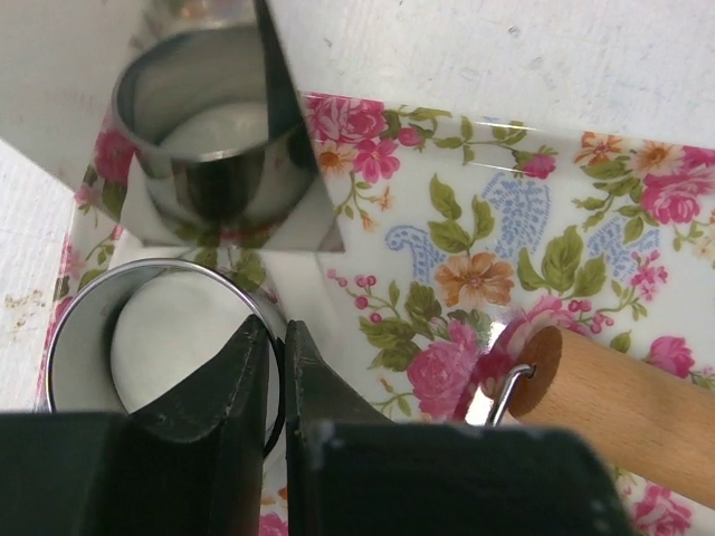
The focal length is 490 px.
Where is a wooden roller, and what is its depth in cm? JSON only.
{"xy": [680, 436], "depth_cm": 12.5}
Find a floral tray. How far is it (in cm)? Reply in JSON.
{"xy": [591, 231], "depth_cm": 15.7}
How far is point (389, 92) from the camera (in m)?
0.165
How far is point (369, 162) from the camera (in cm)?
16.4
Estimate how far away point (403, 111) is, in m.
0.164
